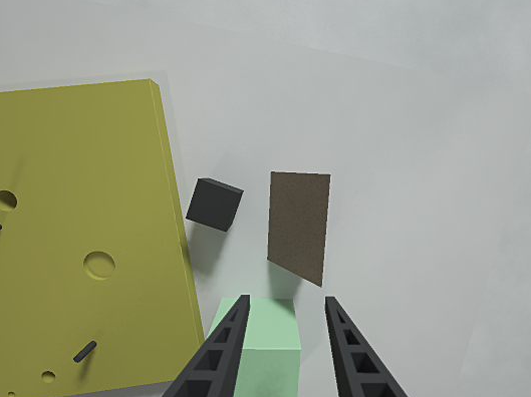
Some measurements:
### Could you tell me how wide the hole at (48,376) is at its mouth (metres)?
~0.010 metres

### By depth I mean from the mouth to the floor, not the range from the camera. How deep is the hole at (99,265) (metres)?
~0.003 metres

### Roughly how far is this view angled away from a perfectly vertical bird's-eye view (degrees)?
~6°

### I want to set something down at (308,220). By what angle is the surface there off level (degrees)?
~55°

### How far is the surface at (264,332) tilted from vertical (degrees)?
~0°

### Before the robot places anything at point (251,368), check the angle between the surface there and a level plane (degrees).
~0°

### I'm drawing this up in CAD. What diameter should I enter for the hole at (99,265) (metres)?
~0.021 metres

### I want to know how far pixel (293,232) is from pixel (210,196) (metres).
~0.059 metres

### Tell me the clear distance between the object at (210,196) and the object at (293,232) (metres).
~0.019 metres

